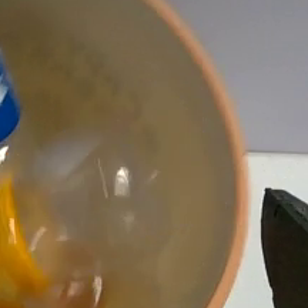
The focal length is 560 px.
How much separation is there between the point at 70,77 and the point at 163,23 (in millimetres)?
80

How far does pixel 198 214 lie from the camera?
0.287m

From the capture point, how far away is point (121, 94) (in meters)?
0.331

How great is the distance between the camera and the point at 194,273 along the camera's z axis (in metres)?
0.264

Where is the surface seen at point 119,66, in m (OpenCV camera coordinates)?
(-0.021, -0.051, 0.324)

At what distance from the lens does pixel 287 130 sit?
23.70 inches

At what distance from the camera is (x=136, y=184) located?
13.25 inches

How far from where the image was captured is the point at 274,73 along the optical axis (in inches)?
19.07

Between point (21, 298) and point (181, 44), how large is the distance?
5.99 inches

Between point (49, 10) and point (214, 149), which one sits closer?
point (214, 149)

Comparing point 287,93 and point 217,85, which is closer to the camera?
point 217,85

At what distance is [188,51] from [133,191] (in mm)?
93

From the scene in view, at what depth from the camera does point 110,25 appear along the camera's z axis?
31.2 centimetres

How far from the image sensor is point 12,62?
0.352m

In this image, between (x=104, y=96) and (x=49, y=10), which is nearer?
(x=49, y=10)

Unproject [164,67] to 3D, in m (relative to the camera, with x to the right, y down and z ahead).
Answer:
(0.006, -0.047, 0.306)

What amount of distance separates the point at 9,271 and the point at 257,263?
14.18 inches
